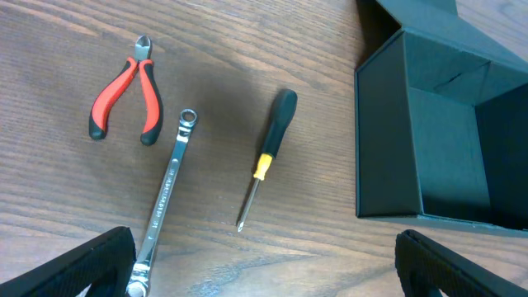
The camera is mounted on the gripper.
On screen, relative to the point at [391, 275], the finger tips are higher.
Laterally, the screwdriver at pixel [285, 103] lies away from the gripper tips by 0.020 m right.
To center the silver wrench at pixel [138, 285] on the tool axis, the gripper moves 0.098 m left and 0.112 m down.
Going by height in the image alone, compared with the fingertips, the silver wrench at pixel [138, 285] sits lower.
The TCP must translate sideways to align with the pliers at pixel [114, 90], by 0.132 m left.
